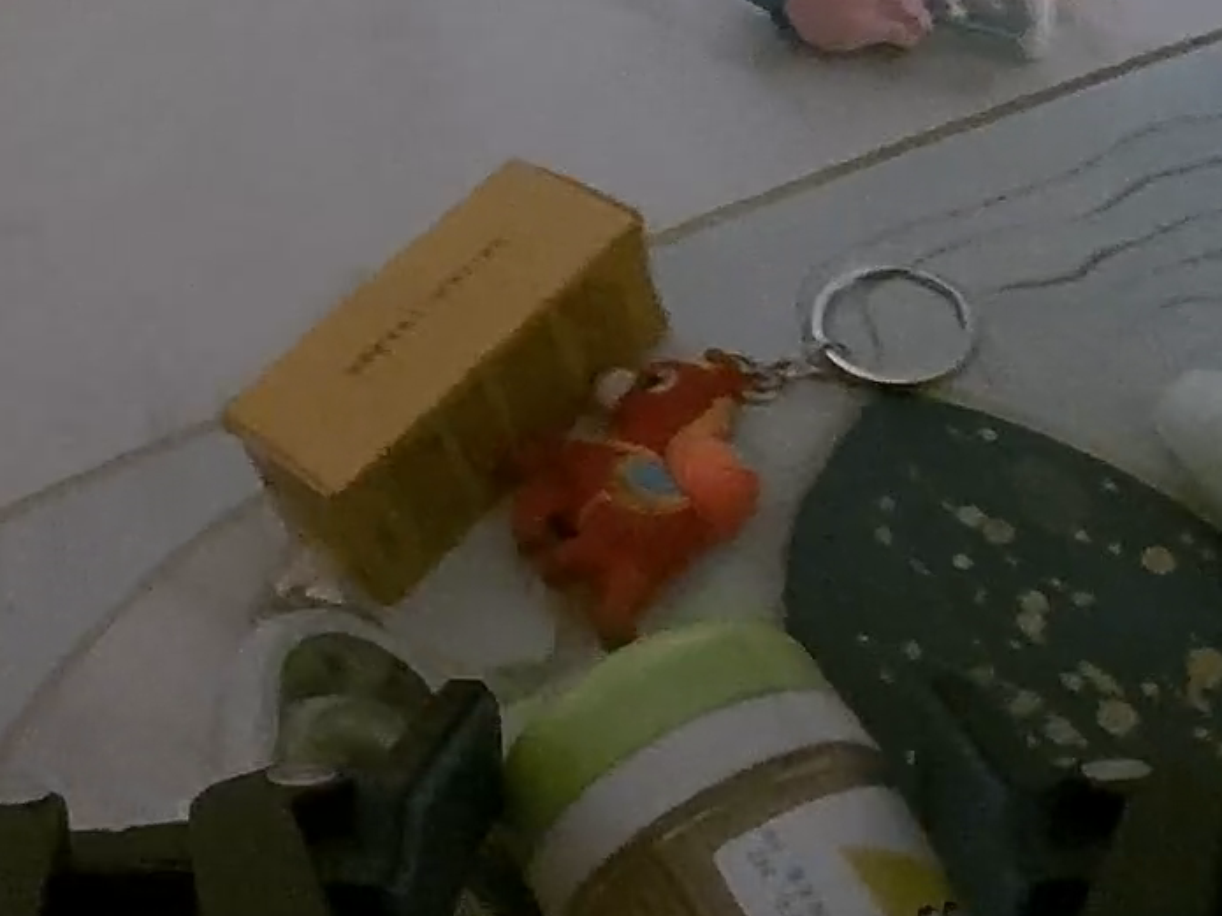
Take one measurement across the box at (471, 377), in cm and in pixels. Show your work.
Actual size ≈ 3.8 cm
Edges: (373, 279), (537, 443)
Size in pixels = √((537 − 373)² + (443 − 279)²) = 232 px
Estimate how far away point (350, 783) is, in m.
0.110
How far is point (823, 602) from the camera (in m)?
0.200
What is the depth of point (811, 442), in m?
0.220
